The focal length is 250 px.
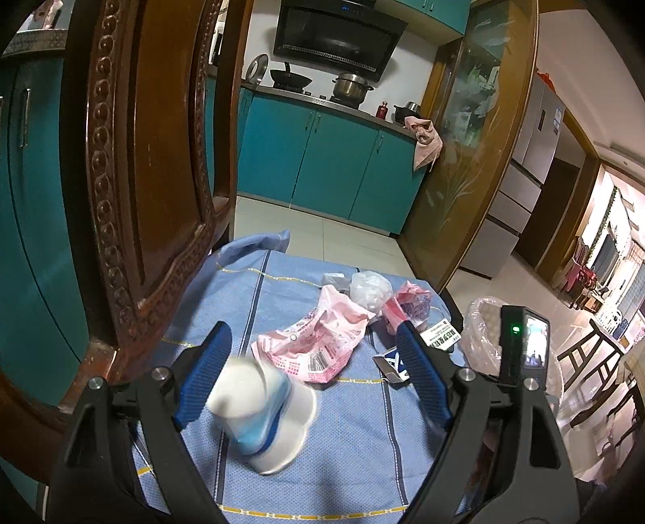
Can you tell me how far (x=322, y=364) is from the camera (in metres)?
0.240

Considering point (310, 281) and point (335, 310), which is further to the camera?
point (310, 281)

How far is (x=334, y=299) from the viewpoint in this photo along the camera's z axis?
28.1cm

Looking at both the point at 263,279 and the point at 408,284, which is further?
the point at 263,279

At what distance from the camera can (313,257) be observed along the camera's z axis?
1282 millimetres

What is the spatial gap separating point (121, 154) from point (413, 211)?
1777 mm

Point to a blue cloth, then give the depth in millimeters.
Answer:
(355,443), 186 millimeters

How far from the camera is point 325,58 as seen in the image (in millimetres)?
1446

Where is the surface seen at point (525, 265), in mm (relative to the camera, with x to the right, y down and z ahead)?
(3273, 83, 2759)

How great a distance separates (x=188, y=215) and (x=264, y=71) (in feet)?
6.426

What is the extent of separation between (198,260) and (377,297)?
218mm

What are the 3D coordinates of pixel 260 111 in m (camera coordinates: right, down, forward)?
(-0.323, -0.933, 1.332)

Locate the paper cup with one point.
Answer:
(262,411)

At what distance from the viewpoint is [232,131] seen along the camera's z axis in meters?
0.300

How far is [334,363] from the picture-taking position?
0.766 feet

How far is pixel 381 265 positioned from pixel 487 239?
978 millimetres

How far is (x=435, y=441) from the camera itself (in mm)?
189

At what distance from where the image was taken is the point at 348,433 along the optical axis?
19.6 cm

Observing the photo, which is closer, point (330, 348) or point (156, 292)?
point (156, 292)
